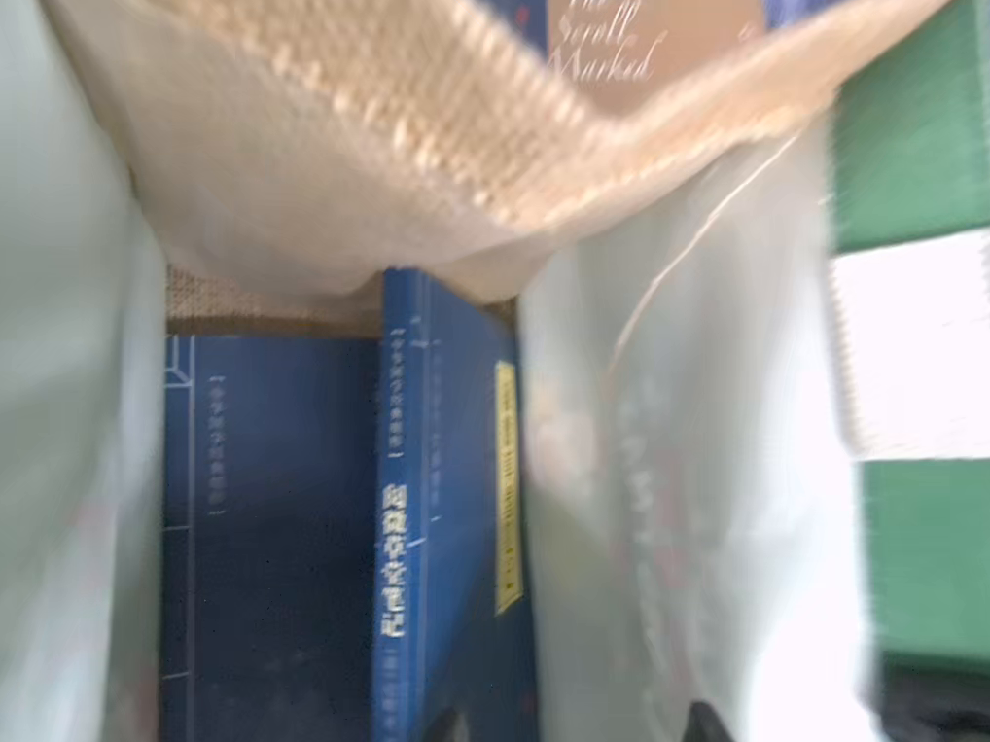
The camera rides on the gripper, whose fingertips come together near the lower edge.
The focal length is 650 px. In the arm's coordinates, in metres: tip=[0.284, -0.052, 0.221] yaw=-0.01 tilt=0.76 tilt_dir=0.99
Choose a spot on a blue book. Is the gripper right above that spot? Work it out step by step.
Blue book: pixel (456, 652)
Going straight down, the gripper lands at: (426, 615)
Gap right in the picture ≈ 0.014 m
Gap up in the picture ≈ -0.015 m
Picture right, in the arm's axes = (cos(yaw), sin(yaw)) = (cos(-0.01), sin(-0.01)) = (1.000, -0.010)
Picture up, in the arm's axes = (-sin(yaw), cos(yaw)) = (0.010, 1.000)
Move = gap right · picture right + gap up · picture up = 0.014 · (1.000, -0.010) + (-0.015) · (0.010, 1.000) = (0.014, -0.015) m
Goal = tip + move = (0.284, -0.052) + (0.014, -0.015) = (0.298, -0.067) m
Distance to move = √(0.014² + (-0.015)²) = 0.021 m
Lined up (within 0.02 m)? 0.021 ≥ 0.02, so no
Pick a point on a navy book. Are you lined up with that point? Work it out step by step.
Navy book: pixel (268, 445)
Going straight down, the gripper lands at: (426, 615)
Gap right in the picture ≈ -0.034 m
Gap up in the picture ≈ 0.043 m
Picture right, in the arm's axes = (cos(yaw), sin(yaw)) = (cos(-0.01), sin(-0.01)) = (1.000, -0.010)
Picture up, in the arm's axes = (-sin(yaw), cos(yaw)) = (0.010, 1.000)
Move = gap right · picture right + gap up · picture up = -0.034 · (1.000, -0.010) + 0.043 · (0.010, 1.000) = (-0.034, 0.043) m
Goal = tip + move = (0.284, -0.052) + (-0.034, 0.043) = (0.250, -0.009) m
Distance to move = √((-0.034)² + 0.043²) = 0.055 m
Lined up (within 0.02 m)? 0.055 ≥ 0.02, so no
